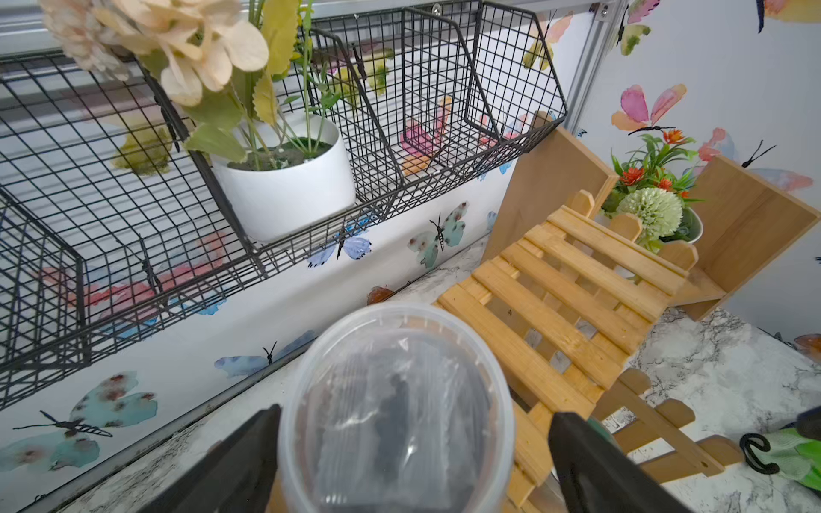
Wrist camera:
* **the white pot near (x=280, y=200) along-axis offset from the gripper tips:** 4.7 inches
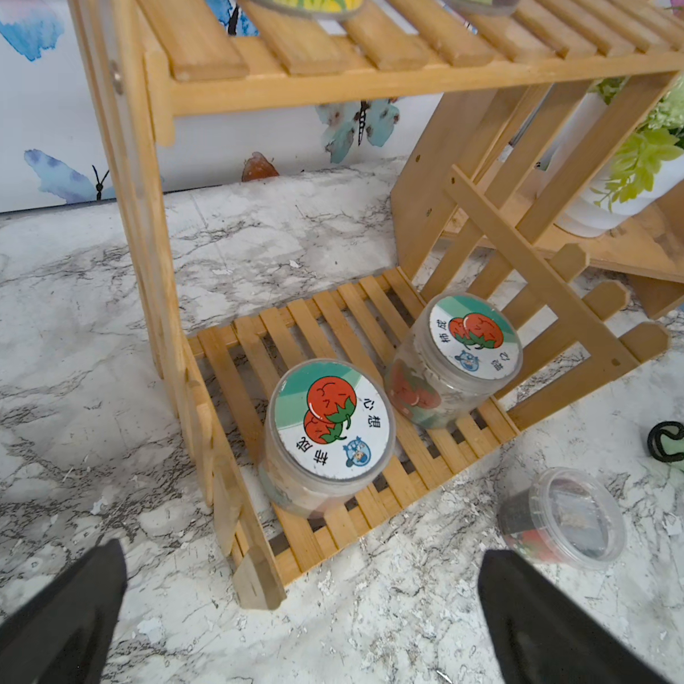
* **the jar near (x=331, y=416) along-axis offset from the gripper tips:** 5.3 inches
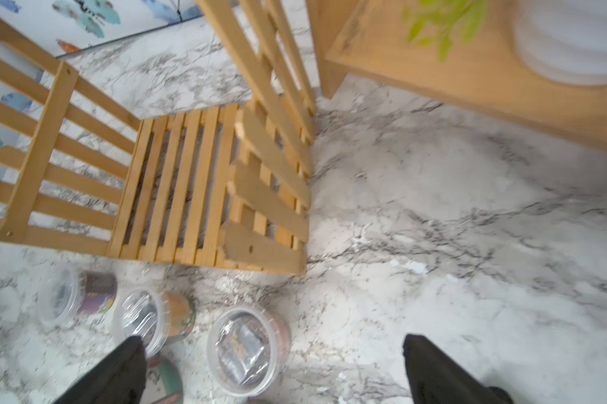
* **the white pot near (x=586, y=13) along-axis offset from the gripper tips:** 4.1 inches
